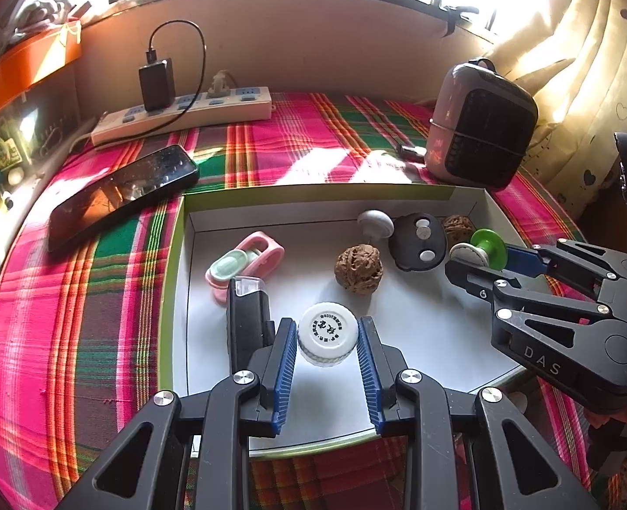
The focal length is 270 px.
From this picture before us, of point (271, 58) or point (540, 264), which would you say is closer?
point (540, 264)

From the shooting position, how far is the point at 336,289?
16.3 cm

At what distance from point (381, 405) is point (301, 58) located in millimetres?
484

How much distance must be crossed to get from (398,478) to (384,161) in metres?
0.273

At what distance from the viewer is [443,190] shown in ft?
0.626

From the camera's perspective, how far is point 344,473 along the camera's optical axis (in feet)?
0.324

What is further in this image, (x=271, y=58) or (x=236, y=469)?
(x=271, y=58)

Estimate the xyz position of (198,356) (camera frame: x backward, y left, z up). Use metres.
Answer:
(-0.128, 0.062, -0.054)

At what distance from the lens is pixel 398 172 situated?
0.839 feet

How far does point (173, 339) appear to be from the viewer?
0.113 metres

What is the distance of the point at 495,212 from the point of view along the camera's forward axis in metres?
0.188

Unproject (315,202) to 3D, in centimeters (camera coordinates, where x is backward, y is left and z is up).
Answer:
(-17.9, -0.1, 3.5)

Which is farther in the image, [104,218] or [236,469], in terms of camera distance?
[104,218]

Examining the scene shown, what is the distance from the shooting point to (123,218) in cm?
18.3

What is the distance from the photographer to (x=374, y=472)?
0.099 meters

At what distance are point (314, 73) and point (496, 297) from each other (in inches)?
17.67

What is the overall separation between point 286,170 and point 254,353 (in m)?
0.181
